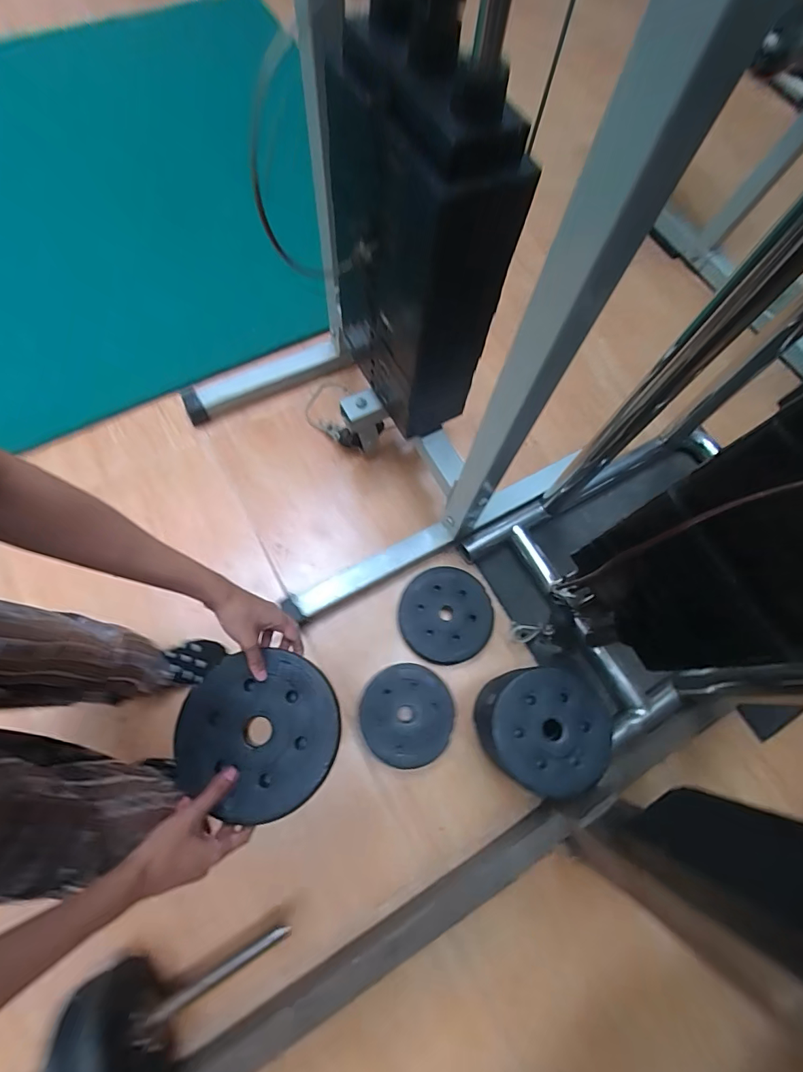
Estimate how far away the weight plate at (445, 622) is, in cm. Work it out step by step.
Endpoints: (445, 566), (445, 666)
True span ≈ 20.8 cm
Span in pixels = 666 - 566 = 100 px
Focal length ≈ 450 px
Depth = focal length * true span / span in pixels = 450 * 20.8 / 100 = 93.6 cm
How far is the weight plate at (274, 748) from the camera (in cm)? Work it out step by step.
Endpoints: (265, 650), (264, 825)
True span ≈ 19.0 cm
Span in pixels = sqrt((265 - 264)^2 + (825 - 650)^2) = 175 px
Depth = focal length * true span / span in pixels = 450 * 19.0 / 175 = 48.9 cm
